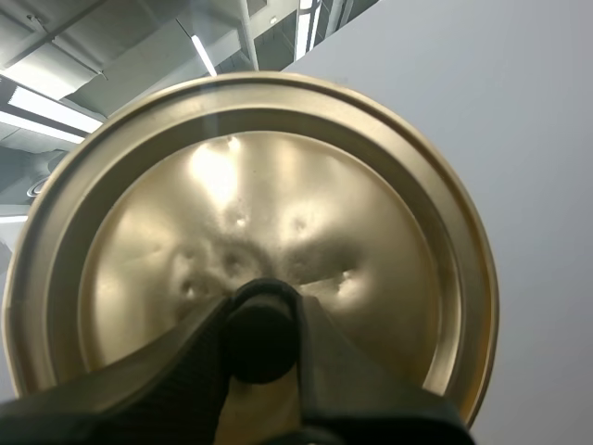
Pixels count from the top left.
The spot at (131, 77) vs the spot at (573, 50): is the first one farther from the camera? Write 1 for yes and 0 for no.
Answer:
1
Say the depth of the spot at (482, 132). Answer in millimetres.
Answer:
393
the camera and the spot at (522, 155) more than 800 mm apart? Write 1 for yes and 0 for no.
Answer:
0
How far from the camera would you say the spot at (497, 404) is? Answer in millimetres.
Answer:
380
I'd like the distance from the camera to the spot at (462, 40). Answer in millimetres.
Answer:
399
